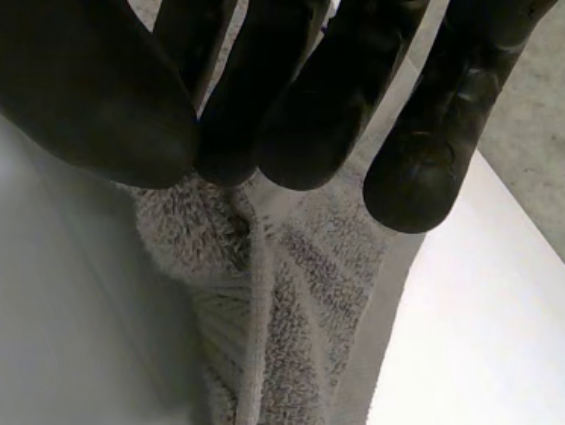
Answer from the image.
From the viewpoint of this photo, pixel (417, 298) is 31.7 centimeters away.
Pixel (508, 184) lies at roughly 62.9 centimeters from the camera.
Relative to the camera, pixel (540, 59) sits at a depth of 60.5 centimeters.
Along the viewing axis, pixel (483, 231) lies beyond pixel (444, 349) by 17.4 centimeters.
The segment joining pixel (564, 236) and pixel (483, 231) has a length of 17.7 centimeters.
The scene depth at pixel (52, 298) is 16.7 centimeters.
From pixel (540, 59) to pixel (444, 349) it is 40.5 centimeters.
